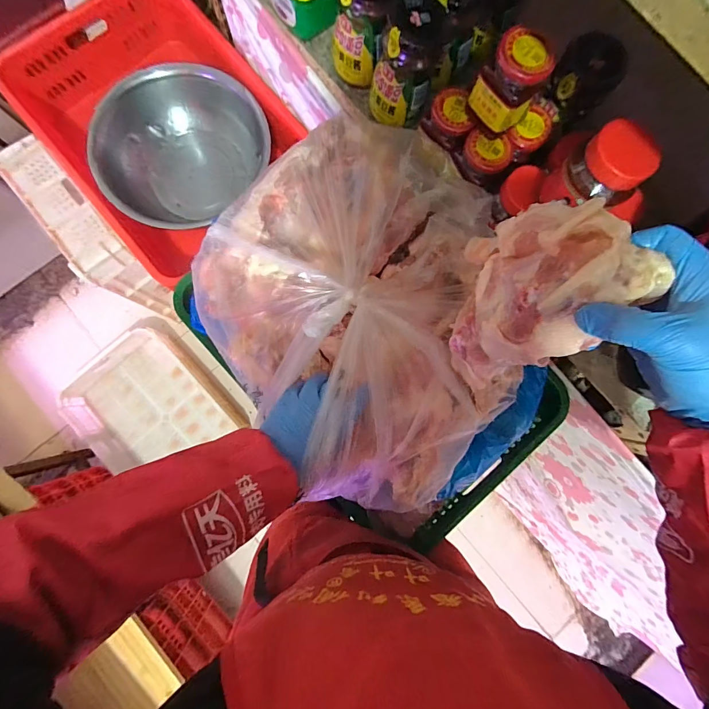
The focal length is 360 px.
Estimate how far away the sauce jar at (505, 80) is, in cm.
46.7
